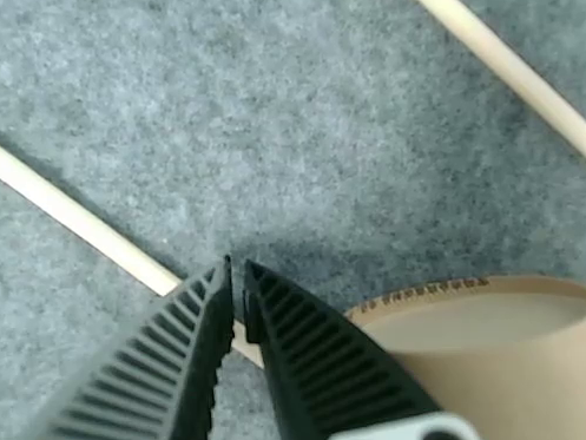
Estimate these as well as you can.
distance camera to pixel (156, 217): 12 cm
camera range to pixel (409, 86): 12 cm
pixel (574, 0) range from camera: 12 cm
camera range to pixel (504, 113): 13 cm
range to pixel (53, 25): 11 cm
